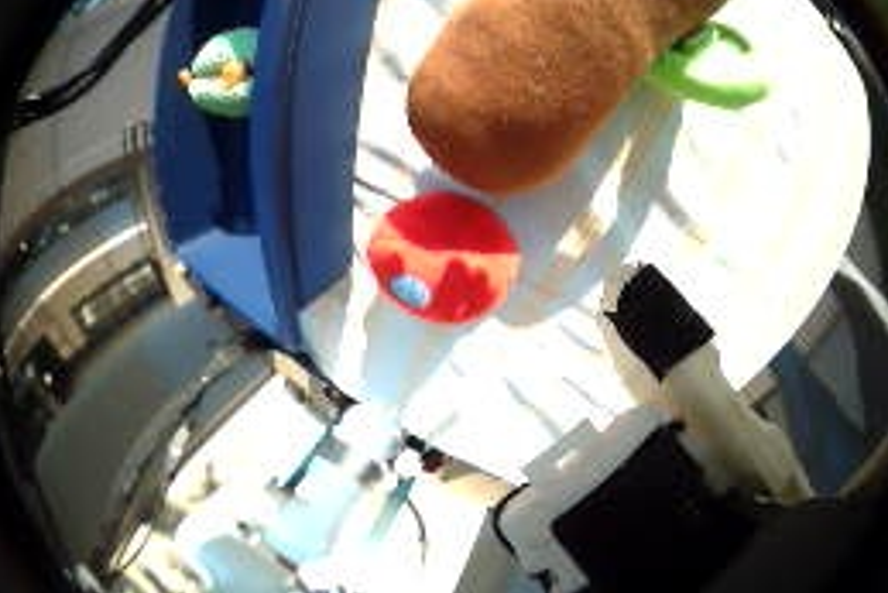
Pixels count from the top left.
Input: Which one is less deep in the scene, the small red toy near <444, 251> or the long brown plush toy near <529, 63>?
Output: the long brown plush toy
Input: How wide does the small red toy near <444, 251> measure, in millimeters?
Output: 73 millimeters
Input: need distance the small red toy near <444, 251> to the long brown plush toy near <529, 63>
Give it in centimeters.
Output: 8.5 centimeters
